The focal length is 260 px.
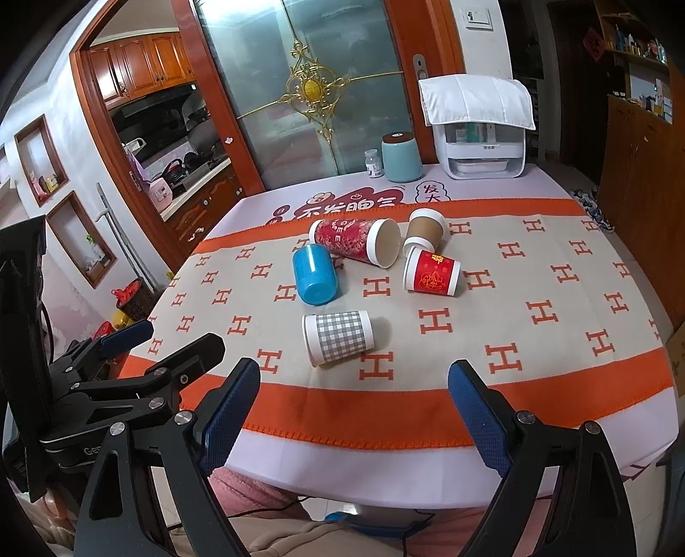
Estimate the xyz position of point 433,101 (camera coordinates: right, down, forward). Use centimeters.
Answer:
(19.6, -47.2, 49.7)

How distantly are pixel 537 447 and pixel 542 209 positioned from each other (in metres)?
0.635

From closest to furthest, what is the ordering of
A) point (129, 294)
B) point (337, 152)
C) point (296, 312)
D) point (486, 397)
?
point (486, 397)
point (296, 312)
point (337, 152)
point (129, 294)

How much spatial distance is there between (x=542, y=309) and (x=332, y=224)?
1.313ft

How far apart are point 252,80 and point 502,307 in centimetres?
100.5

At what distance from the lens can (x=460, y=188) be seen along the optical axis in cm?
62.3

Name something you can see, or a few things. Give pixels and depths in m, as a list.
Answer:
- blue plastic cup [314,277]: 0.423 m
- grey checked paper cup [338,337]: 0.329 m
- brown cup [423,232]: 0.434 m
- tall red patterned cup [355,239]: 0.447 m
- small red cup [431,272]: 0.368 m

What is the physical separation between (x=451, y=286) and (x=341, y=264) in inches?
8.90

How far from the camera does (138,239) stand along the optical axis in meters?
1.256

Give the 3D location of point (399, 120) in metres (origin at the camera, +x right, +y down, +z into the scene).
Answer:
(0.152, -0.580, 0.732)

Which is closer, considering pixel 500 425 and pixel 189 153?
pixel 500 425

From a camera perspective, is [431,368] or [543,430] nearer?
[543,430]

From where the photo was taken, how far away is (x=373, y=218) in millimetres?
600

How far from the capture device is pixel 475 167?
622 millimetres

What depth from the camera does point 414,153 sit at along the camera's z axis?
0.649m

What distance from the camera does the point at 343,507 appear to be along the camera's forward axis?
808 millimetres

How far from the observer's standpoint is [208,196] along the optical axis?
5.464 ft

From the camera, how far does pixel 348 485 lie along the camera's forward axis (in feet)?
0.807
